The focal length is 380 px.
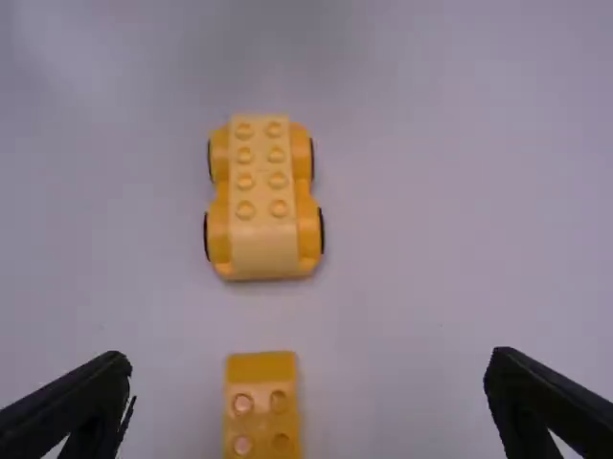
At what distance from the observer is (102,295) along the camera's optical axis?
19.7 cm

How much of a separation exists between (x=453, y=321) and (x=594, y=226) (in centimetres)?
11.8

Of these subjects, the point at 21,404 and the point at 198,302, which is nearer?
the point at 21,404

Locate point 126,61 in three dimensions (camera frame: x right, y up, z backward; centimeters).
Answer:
(-13.2, 12.6, -27.2)

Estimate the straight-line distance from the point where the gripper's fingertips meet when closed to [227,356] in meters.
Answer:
0.104

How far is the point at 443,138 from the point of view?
0.839 feet

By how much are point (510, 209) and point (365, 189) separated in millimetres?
92

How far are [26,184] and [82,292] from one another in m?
0.083

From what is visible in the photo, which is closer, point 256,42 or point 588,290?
point 588,290

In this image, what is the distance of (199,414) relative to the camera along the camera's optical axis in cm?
17.5

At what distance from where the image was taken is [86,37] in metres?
0.280

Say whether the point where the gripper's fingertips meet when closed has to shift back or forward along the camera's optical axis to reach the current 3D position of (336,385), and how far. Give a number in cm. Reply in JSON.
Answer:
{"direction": "forward", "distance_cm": 8.9}

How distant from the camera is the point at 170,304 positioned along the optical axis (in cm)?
19.7

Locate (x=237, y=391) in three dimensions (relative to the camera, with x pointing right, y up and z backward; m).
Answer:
(-0.030, -0.067, -0.159)

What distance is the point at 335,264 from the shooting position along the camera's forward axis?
0.211 m

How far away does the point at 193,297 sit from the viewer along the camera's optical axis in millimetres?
199

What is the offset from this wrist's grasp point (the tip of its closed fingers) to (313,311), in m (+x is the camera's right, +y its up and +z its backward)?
(0.002, -0.006, -0.104)

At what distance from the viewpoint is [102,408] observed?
0.083m

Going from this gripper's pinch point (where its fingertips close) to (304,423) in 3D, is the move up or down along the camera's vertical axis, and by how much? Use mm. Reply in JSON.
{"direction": "down", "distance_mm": 54}

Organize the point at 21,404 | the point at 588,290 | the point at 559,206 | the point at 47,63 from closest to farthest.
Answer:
the point at 21,404 < the point at 588,290 < the point at 559,206 < the point at 47,63

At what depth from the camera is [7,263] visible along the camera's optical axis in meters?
0.201

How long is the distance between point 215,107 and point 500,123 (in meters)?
0.201

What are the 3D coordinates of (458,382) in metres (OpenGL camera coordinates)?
(0.076, -0.074, -0.187)

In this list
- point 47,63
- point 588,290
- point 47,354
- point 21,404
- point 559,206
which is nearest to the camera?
point 21,404

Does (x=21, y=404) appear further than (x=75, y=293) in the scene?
No

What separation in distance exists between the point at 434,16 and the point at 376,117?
0.130 meters

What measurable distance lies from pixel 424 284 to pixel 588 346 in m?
0.091
